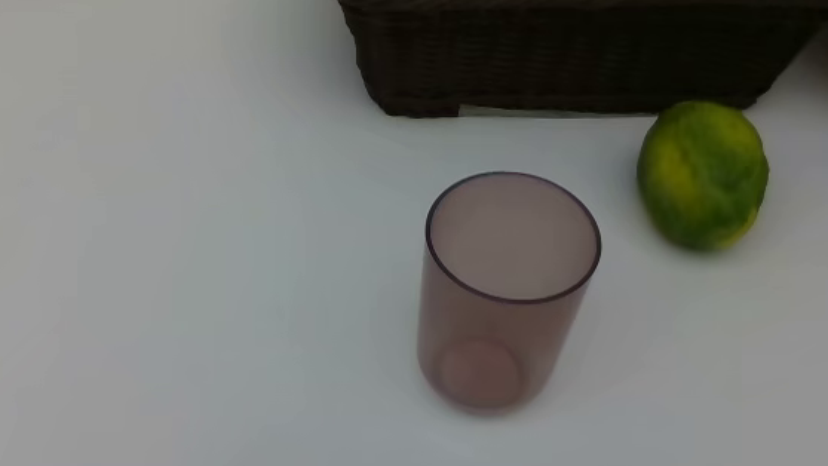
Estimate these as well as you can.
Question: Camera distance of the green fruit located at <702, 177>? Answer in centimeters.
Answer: 43.0 centimeters

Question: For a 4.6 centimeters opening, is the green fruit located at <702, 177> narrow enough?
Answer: no

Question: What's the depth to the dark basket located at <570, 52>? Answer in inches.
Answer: 18.9 inches

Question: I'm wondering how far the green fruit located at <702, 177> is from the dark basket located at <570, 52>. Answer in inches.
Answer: 4.0 inches

